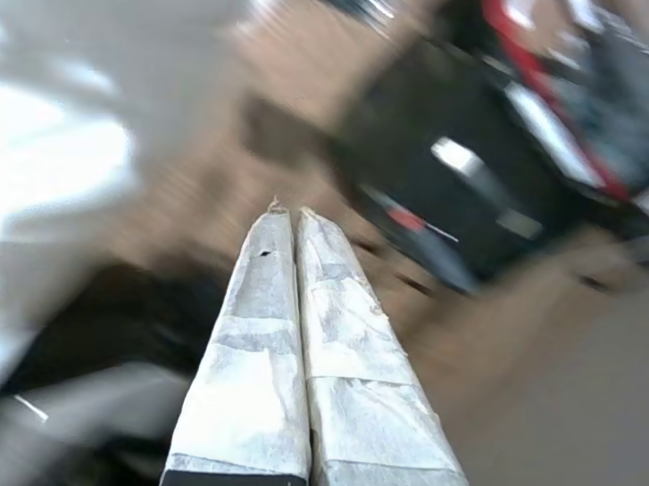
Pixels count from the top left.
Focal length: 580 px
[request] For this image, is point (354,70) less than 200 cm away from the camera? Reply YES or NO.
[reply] YES.
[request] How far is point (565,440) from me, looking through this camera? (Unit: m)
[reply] 1.204 m.
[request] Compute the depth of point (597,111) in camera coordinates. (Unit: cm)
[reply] 93.0 cm.
